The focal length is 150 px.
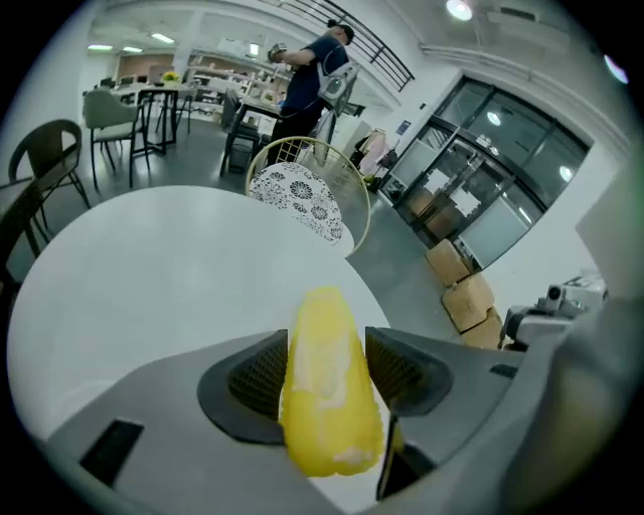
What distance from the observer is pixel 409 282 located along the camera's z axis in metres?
1.927

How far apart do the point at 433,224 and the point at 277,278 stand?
3.968 meters

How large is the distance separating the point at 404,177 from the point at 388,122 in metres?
1.758

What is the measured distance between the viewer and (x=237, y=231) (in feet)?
0.645

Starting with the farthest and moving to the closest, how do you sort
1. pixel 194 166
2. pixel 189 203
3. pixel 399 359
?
pixel 194 166, pixel 189 203, pixel 399 359

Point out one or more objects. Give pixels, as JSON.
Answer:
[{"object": "table", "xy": [151, 263]}, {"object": "cob", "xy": [327, 393]}]

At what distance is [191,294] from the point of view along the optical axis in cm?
12.4

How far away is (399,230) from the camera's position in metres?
2.922

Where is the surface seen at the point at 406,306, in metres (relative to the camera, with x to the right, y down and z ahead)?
(0.941, 0.570, 1.598)

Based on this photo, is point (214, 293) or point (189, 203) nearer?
point (214, 293)

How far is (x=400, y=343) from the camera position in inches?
2.48

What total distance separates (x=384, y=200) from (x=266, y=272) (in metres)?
4.307

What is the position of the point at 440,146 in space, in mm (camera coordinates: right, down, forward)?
(2838, -2736, 2700)

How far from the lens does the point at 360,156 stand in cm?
373.9

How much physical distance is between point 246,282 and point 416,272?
254.8 centimetres

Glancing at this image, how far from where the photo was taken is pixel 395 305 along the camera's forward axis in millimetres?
1529

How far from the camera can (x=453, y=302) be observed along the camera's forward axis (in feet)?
6.268

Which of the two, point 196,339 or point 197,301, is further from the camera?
point 197,301
